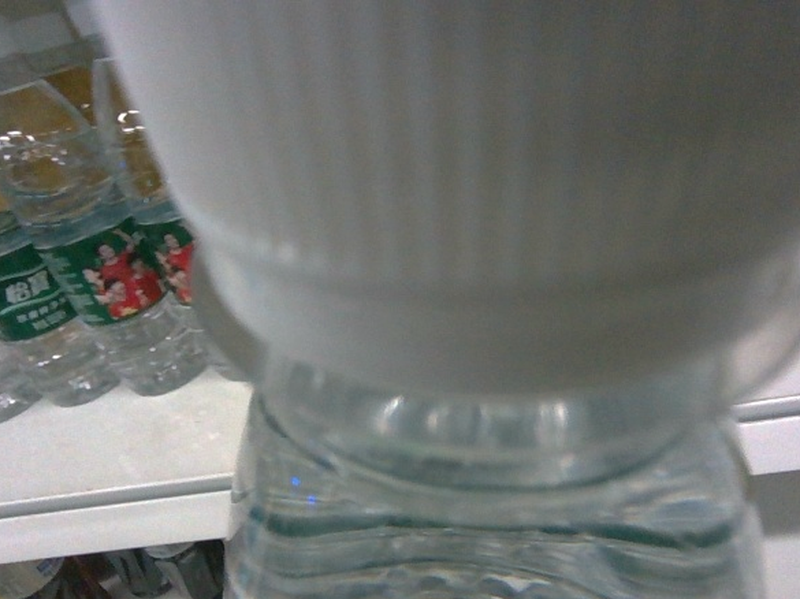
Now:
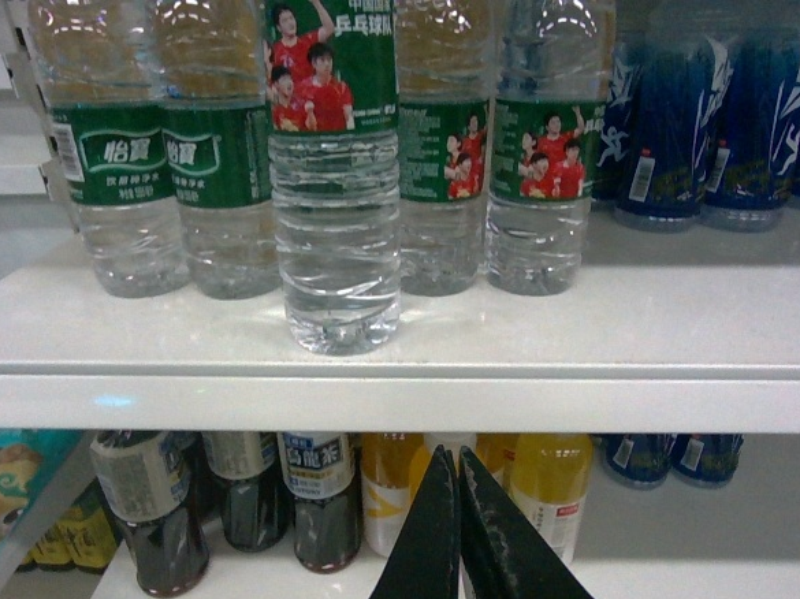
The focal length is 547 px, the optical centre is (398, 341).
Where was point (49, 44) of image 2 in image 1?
out of view
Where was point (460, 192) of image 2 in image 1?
[125, 310]
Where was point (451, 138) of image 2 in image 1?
[88, 271]
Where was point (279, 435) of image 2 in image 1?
hidden
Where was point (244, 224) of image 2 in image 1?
out of view
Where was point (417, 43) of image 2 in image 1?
[14, 198]
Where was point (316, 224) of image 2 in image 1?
out of view
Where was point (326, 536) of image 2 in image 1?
[194, 583]
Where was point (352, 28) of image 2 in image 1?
out of view
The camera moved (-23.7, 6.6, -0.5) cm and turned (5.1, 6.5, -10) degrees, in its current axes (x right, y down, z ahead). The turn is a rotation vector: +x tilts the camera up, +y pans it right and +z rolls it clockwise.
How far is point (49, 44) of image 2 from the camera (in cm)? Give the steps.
Match in image 1: out of view, so can't triangulate
Depth ≈ 28.5 cm
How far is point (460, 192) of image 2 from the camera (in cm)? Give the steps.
Match in image 1: (125, 310)
Lens distortion: small
With the camera's turn undone = (125, 310) rotated by (-5.1, -6.5, 10) degrees = (51, 303)
Disparity in x = 51 - 460 = -409 px
Pixels from centre = 51 - 398 = -347 px
Depth = (focal length * move right - pixels from centre * move ahead) / disparity = (547 * (-23.7) - (-347) * (-0.5)) / (-409) = (-12963.9 - 173.5) / (-409) = -13137.4 / (-409) = 32.1 cm
